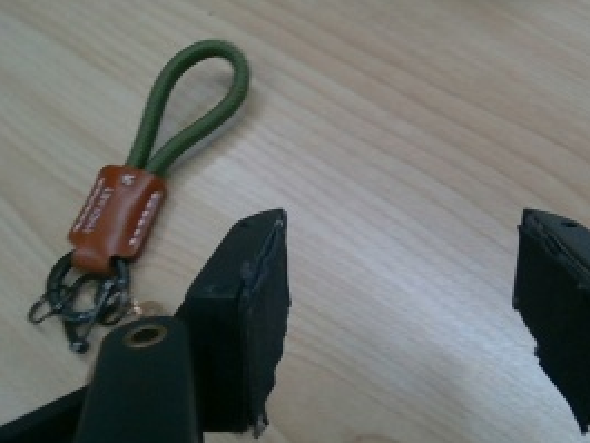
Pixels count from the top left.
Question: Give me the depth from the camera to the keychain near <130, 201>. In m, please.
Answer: 0.185

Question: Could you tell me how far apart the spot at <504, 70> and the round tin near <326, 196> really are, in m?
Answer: No round tin in this image

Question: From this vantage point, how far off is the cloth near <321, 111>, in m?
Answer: Not in view

